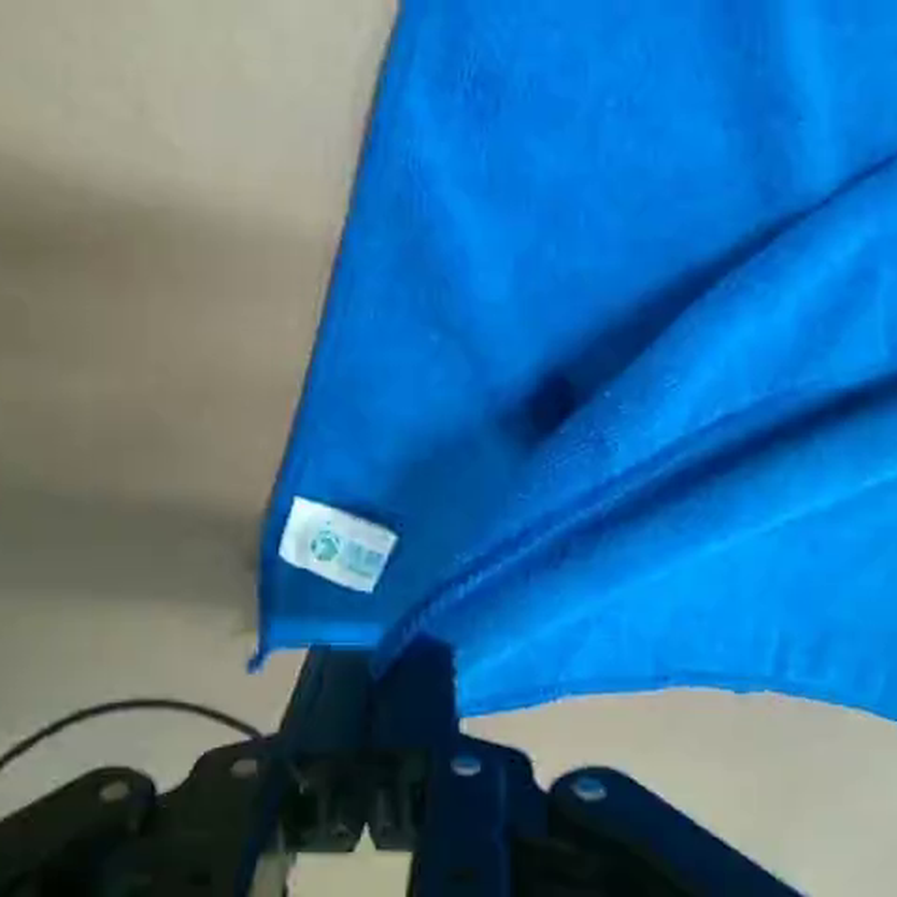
(1) The small white tag near [341, 544], length end to end? Report lengths in m. A rough figure will do. Answer in JSON.
Solution: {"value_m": 0.04}
(2) Depth reading at the small white tag near [341, 544]? Report lengths in m. A rough figure will do. Answer in JSON.
Solution: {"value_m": 0.23}
